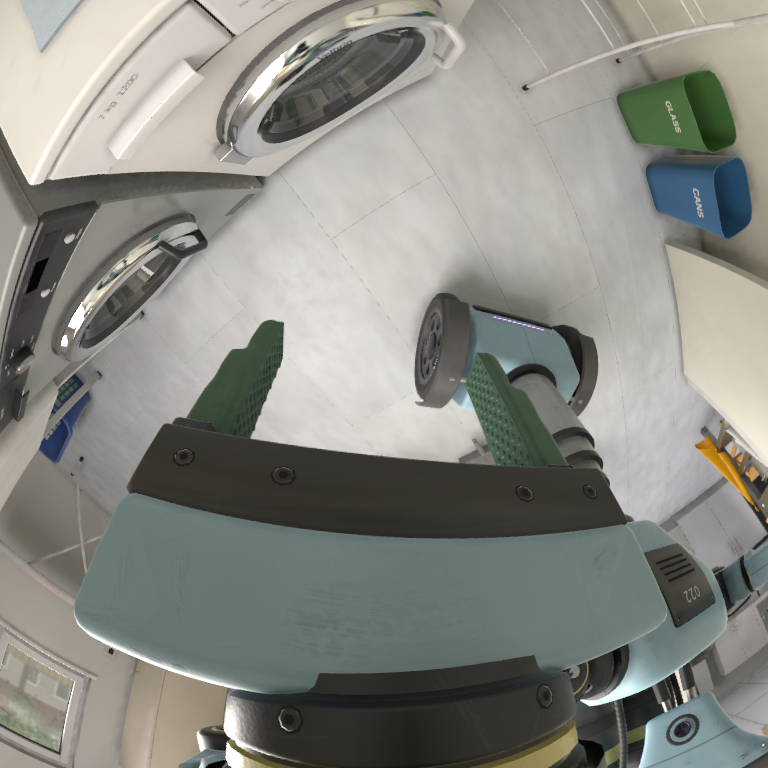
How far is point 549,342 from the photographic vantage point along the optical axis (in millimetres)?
911

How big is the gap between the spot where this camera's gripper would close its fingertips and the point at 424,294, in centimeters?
98.4

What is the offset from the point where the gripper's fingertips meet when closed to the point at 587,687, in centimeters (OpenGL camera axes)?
(23.3, -35.9, -5.4)

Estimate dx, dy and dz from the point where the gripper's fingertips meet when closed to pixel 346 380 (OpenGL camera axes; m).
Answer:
(-0.142, 0.000, -1.107)

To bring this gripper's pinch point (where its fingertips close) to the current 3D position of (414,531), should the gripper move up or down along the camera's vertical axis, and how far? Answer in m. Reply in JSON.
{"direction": "down", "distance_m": 0.039}

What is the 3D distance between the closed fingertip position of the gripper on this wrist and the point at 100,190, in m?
0.441

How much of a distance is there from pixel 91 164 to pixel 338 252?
33.10 inches

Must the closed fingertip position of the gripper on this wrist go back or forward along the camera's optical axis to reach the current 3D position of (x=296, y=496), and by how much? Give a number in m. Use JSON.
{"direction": "back", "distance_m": 0.097}

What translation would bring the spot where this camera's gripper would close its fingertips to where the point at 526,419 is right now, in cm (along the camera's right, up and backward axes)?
(5.3, -2.7, 4.1)

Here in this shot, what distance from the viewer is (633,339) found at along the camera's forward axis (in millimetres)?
1185

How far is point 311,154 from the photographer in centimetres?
81.5

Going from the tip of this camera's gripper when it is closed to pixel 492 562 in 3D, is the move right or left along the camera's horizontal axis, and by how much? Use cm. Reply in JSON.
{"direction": "right", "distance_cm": 2.1}

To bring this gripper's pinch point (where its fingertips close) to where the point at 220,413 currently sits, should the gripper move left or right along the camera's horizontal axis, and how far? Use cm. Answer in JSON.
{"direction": "left", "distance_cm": 4.4}

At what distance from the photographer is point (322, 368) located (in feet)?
4.025

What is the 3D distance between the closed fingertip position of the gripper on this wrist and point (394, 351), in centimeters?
105.2

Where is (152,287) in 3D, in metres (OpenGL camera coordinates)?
(-0.643, 0.268, -0.730)

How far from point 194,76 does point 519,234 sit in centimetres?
103.6

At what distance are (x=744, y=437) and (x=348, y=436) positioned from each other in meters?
1.992

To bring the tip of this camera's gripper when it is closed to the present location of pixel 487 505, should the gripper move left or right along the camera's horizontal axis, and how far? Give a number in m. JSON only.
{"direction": "right", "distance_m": 0.023}

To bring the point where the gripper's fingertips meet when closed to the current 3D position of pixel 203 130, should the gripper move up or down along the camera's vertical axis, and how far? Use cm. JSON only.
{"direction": "up", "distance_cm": 35.5}
